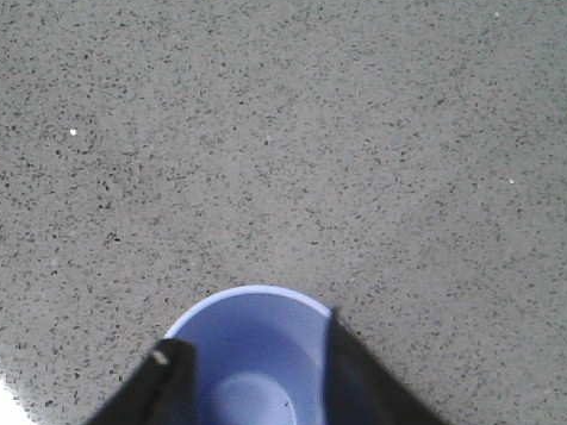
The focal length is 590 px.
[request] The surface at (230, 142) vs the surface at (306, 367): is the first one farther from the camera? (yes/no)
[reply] yes
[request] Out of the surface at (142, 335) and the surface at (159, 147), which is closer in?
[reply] the surface at (142, 335)
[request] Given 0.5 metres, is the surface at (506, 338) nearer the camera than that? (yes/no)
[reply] yes
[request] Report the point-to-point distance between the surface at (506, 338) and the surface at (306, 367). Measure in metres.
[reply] 0.131 metres
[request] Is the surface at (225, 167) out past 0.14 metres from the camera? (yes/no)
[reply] yes
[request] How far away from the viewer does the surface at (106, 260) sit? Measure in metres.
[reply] 0.319 metres
